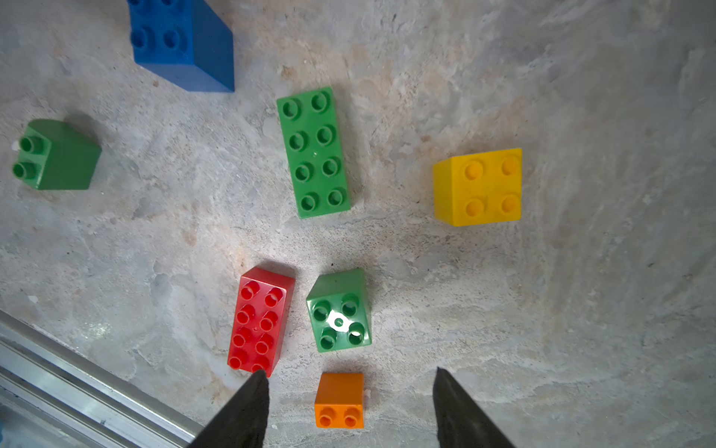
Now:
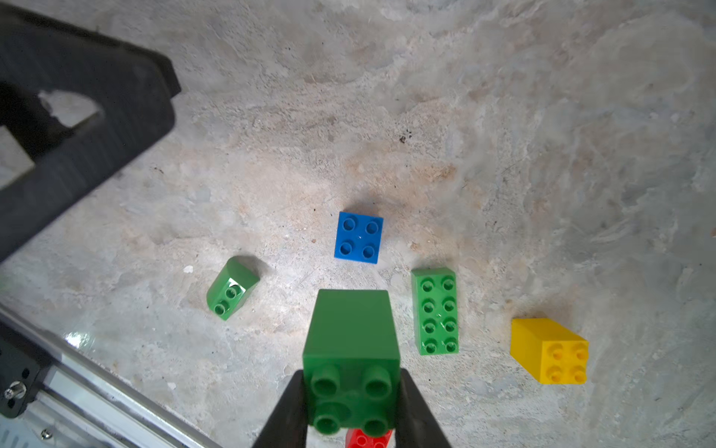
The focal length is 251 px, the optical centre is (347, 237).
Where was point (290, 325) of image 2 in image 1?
[149, 207]
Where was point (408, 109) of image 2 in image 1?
out of view
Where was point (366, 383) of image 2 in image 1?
moved
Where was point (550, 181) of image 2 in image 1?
out of view
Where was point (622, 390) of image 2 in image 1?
[599, 255]
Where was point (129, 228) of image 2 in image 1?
out of view
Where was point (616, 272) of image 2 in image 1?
[583, 72]
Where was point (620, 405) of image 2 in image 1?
[597, 277]
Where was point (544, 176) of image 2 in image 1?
out of view
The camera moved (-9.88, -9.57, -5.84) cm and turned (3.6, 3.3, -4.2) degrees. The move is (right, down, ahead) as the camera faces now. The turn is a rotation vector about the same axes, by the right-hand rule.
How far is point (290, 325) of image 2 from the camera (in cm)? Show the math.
Match in image 1: (149, 207)
Lens distortion: small
Corrected for the turn = (149, 207) rotated by (-3.6, -3.3, 4.2) degrees = (128, 206)
Disparity in x = 128 - 290 = -162 px
Pixels from centre = 128 - 347 = -219 px
Depth = (focal length · move right - pixels from centre · move ahead) / disparity = (251 · (-9.88) - (-219) · (-5.84)) / (-162) = (-2479.88 - 1278.96) / (-162) = -3758.84 / (-162) = 23.2 cm
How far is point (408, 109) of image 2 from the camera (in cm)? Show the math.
Match in image 1: out of view, so can't triangulate
Estimated depth ≈ 20.6 cm
